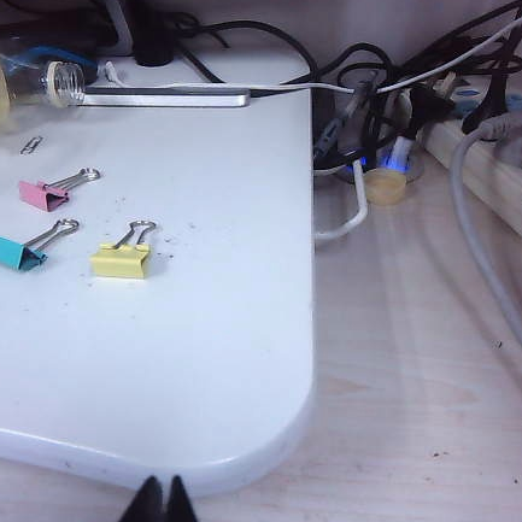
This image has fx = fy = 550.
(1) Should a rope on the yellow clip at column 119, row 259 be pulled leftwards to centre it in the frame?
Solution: No
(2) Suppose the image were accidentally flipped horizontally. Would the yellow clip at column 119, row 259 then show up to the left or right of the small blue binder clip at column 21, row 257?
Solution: Left
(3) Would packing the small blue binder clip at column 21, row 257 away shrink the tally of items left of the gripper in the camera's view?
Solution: Yes
